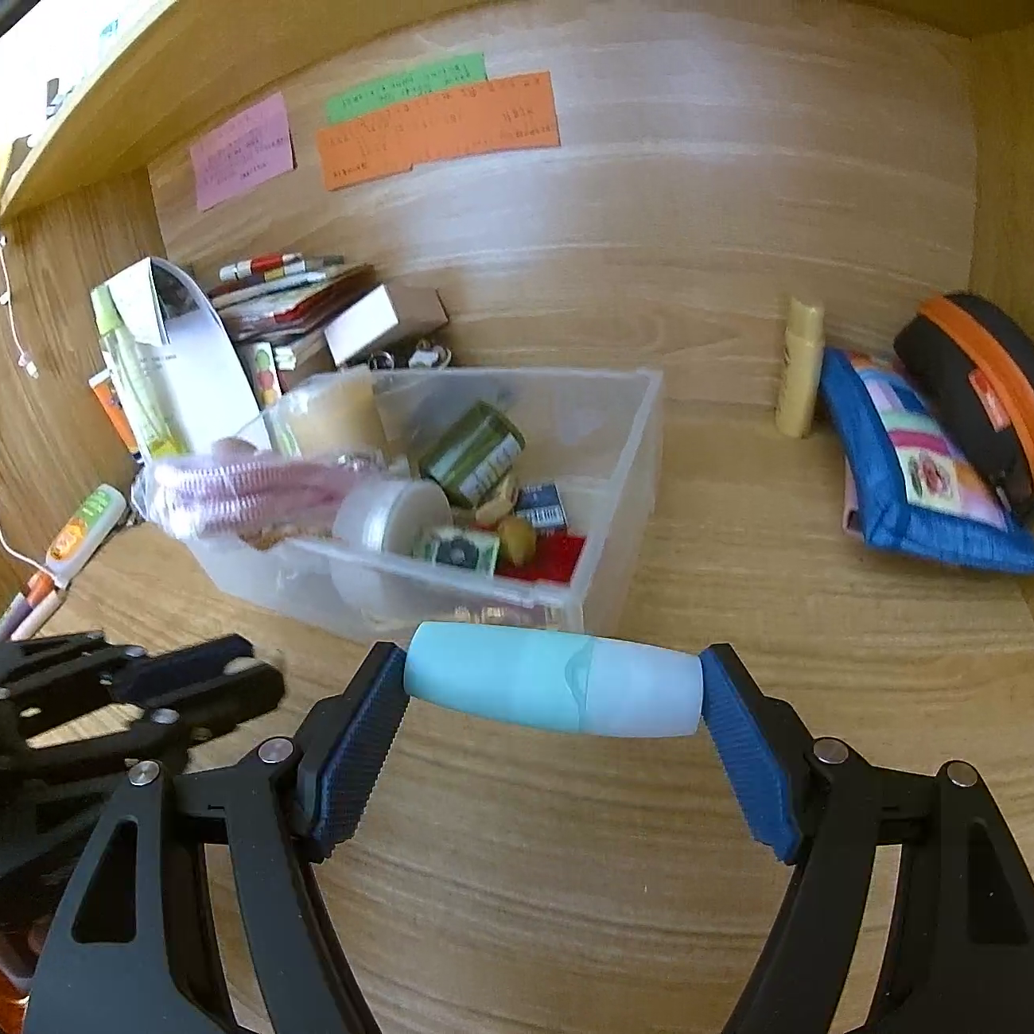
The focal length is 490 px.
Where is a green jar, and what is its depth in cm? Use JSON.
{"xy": [475, 454], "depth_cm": 26.8}
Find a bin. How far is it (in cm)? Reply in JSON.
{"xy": [622, 494], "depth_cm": 17.7}
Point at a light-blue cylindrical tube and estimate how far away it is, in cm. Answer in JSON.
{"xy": [554, 681], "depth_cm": 10.7}
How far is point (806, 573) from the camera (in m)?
0.236
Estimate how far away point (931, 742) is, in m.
0.151
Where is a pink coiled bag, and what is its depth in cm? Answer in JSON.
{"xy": [256, 486], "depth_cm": 16.7}
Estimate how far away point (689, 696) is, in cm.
10.5
